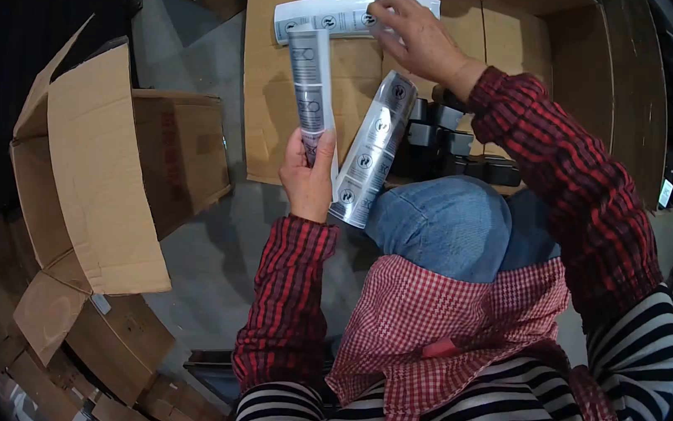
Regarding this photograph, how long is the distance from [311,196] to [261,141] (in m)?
0.22

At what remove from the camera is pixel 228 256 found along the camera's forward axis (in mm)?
831

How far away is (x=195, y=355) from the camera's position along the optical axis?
3.529ft

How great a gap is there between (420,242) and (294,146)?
0.20 meters

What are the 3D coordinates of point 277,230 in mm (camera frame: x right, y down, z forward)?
(-76, 26, 325)

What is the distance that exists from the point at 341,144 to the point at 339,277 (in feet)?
1.71

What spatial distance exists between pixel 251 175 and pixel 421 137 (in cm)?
37.7

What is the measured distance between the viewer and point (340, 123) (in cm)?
38.8

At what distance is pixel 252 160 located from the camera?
0.47m

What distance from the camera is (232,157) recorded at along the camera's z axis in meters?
0.67

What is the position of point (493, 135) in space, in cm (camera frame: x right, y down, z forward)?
(16.5, -7.7, 22.4)

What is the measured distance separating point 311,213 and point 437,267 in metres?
0.17

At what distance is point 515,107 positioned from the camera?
0.18 meters

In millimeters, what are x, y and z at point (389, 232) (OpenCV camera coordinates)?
(77, 32, 372)

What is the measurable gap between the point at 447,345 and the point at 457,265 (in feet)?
0.33

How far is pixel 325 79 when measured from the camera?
245 millimetres

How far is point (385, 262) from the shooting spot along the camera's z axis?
0.37m

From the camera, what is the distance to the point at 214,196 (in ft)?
2.01
